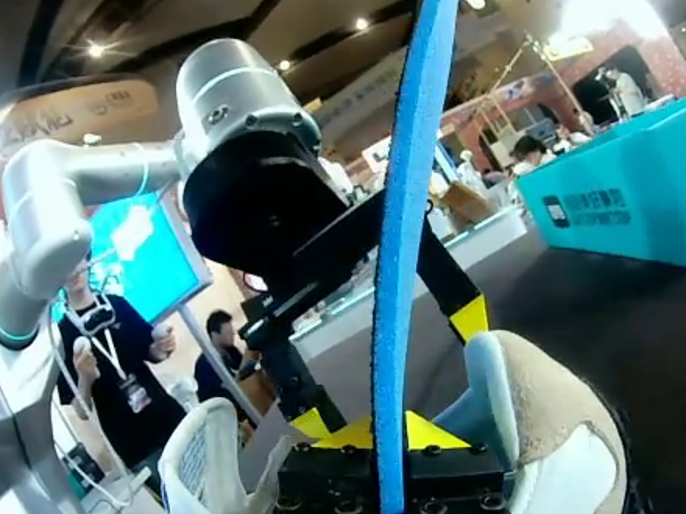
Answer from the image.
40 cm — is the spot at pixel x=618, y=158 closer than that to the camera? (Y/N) Y.
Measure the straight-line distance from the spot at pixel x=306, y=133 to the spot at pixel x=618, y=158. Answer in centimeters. 29.6
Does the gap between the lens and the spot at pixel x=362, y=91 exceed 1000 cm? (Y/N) N.
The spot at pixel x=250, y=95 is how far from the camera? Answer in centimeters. 21.4
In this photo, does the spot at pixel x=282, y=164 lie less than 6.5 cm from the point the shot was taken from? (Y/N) N.
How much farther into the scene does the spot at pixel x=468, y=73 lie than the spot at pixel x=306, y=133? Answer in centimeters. 532.5
